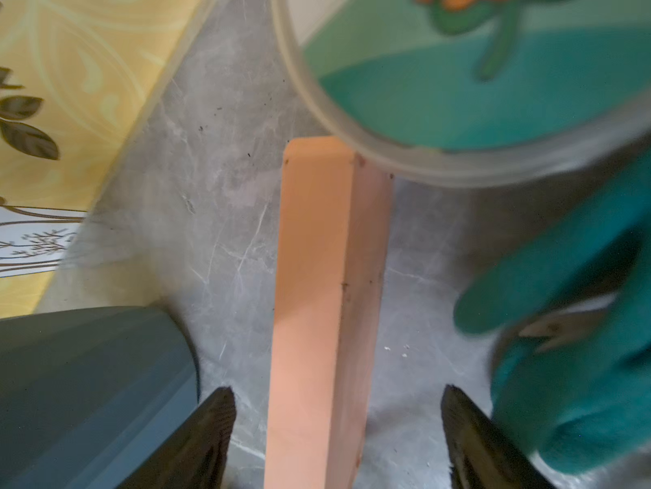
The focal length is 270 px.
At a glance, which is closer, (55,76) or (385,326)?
(385,326)

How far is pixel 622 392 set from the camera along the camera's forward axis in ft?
0.276

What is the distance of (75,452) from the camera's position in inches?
5.45

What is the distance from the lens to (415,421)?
141 millimetres

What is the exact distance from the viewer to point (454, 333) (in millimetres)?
129

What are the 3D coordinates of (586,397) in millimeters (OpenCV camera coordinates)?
(86, 47, 88)

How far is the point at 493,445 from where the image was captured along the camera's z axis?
0.067 meters

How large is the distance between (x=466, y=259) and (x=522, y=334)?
36 millimetres

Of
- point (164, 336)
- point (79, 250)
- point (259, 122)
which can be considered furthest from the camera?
point (79, 250)

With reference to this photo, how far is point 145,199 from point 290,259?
7.62 inches

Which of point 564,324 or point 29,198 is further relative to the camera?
point 29,198

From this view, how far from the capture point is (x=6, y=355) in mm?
137

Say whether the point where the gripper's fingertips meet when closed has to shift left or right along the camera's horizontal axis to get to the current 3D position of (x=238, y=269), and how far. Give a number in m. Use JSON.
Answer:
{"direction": "left", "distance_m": 0.062}

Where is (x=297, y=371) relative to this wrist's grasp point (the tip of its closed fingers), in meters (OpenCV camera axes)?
(-0.014, -0.004, 0.015)

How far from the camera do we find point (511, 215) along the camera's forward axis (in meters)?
0.113

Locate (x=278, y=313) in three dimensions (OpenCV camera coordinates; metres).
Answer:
(-0.019, 0.026, 0.111)

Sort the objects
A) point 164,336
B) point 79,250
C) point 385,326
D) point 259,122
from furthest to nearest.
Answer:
point 79,250 → point 164,336 → point 259,122 → point 385,326

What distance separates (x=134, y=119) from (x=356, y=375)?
0.258m

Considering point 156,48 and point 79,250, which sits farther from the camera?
point 79,250

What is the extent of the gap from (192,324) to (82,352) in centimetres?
6.8

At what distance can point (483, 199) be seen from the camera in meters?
0.118

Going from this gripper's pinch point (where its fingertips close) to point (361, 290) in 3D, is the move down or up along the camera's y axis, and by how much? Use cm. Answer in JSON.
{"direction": "up", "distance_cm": 3.3}

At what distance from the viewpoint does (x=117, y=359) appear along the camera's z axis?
0.168m

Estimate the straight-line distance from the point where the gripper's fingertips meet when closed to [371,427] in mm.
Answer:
77

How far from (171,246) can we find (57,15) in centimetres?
15.1

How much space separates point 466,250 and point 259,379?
0.500 ft

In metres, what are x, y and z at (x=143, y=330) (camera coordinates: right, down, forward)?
(-0.126, 0.055, 0.192)
